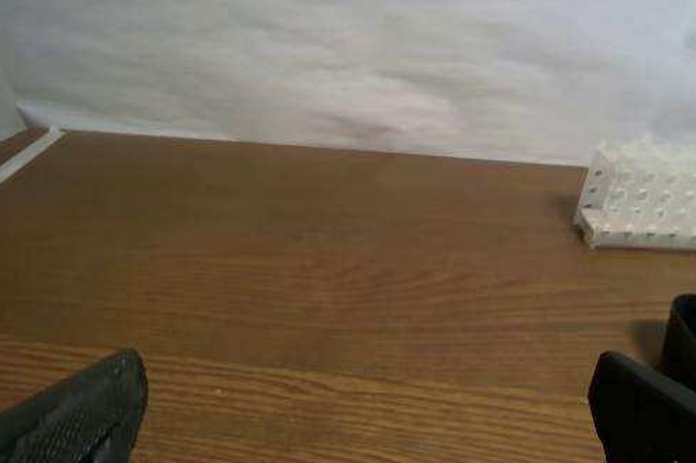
**Question:** How far left/right must the TCP travel to sit in line with the rack at column 691, row 197 (centimetres)?
**Answer:** 28.2 right

**Question:** Is the gripper going to be short of the rack at column 691, row 197 even after moving 40 cm in the direction it points? (yes/no)
**Answer:** No.

